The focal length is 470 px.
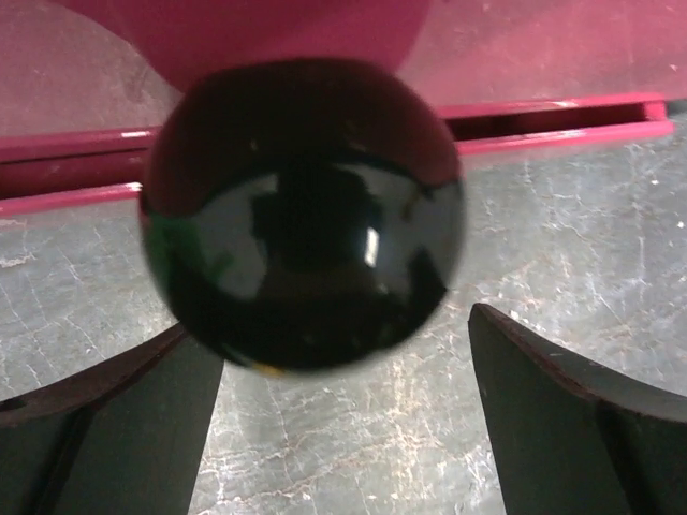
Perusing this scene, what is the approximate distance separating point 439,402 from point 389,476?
41 millimetres

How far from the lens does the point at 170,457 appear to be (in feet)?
0.33

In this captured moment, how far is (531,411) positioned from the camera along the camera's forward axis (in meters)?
0.10

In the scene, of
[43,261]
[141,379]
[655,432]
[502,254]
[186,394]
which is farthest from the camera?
[502,254]

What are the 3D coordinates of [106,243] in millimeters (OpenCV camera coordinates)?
(-94, -6, 186)

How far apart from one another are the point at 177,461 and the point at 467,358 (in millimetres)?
144

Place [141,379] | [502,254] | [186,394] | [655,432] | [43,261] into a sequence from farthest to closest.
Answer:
[502,254] → [43,261] → [186,394] → [141,379] → [655,432]

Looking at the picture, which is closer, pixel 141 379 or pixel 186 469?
pixel 141 379

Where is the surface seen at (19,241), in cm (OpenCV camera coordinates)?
(-12.6, -0.6, 18.1)

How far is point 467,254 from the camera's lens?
20.9 cm

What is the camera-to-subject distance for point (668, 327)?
0.747 feet

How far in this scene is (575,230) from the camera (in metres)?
0.21

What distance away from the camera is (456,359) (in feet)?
0.70

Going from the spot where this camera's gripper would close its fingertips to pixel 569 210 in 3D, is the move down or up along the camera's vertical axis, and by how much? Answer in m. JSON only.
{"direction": "up", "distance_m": 0.041}

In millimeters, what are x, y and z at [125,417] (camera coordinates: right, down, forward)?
(-38, 28, 81)

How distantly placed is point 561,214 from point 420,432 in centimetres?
12.1

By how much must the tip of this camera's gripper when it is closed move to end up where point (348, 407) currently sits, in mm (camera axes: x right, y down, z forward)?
(1, 48, 58)

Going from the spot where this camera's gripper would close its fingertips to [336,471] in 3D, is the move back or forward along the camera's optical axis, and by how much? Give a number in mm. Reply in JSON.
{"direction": "forward", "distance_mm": 60}

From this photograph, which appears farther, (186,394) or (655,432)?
(186,394)

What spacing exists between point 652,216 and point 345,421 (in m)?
0.18

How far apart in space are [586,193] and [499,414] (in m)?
0.14

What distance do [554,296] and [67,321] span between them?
0.21 m

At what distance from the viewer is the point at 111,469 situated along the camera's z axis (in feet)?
0.25

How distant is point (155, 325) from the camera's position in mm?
192

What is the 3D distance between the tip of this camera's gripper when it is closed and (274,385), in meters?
0.07

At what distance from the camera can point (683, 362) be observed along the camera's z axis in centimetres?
23.1

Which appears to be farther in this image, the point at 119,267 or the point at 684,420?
the point at 119,267
